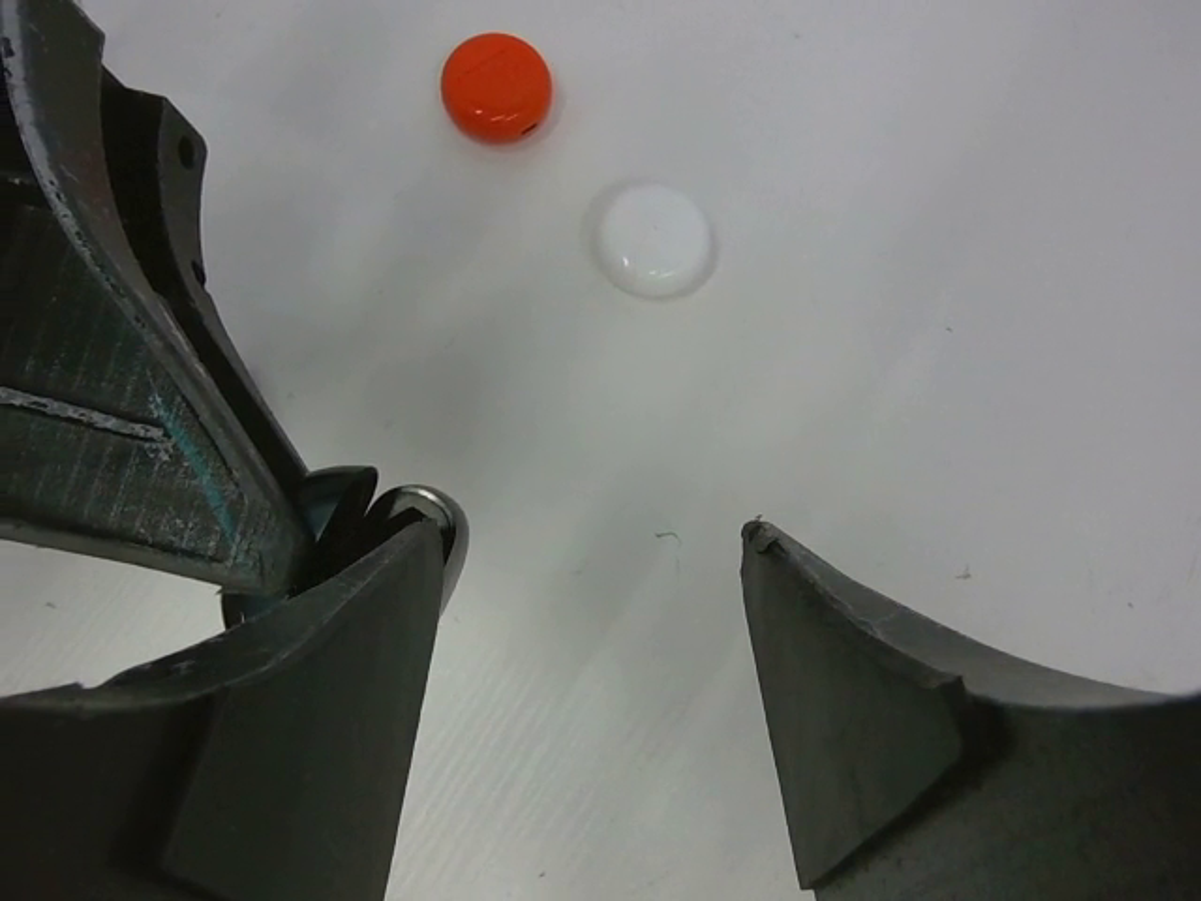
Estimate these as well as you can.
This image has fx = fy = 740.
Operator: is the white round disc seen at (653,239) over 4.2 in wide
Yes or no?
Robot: no
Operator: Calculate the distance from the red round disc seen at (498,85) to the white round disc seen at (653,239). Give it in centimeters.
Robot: 9.8
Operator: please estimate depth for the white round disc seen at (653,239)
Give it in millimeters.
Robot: 306
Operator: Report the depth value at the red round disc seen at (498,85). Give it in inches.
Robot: 12.5
